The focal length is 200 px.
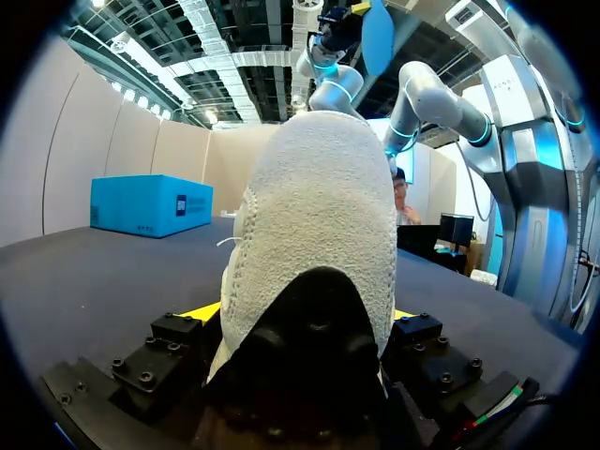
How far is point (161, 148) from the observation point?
1942 mm

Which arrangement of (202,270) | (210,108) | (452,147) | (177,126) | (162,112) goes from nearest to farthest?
(202,270) < (177,126) < (452,147) < (162,112) < (210,108)

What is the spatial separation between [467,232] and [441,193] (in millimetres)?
690

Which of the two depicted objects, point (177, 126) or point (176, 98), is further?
point (176, 98)

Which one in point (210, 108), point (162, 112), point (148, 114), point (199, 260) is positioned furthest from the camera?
point (210, 108)

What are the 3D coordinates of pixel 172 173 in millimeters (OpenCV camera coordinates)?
(-1660, -731, 2153)

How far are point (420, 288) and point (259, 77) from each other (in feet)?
17.836

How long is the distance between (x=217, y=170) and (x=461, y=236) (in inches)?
129.76

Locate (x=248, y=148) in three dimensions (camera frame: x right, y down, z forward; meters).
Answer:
(-0.647, -1.060, 2.391)

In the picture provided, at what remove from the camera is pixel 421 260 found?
1.376 feet

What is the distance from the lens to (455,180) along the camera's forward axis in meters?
2.185

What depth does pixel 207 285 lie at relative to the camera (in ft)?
0.653

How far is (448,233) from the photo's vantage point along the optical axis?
2015 mm

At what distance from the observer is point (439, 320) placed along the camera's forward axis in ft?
0.489

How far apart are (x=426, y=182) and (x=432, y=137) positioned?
7.934ft

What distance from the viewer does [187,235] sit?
431 mm

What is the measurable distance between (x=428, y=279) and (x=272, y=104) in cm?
629.0

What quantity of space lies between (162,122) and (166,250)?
260.0 centimetres

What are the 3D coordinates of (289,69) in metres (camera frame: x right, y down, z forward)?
(-0.218, -3.815, 3.603)

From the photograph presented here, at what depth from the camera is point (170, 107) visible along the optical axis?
13.123 ft

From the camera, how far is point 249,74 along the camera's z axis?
3.677 meters

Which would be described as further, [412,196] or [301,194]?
[412,196]
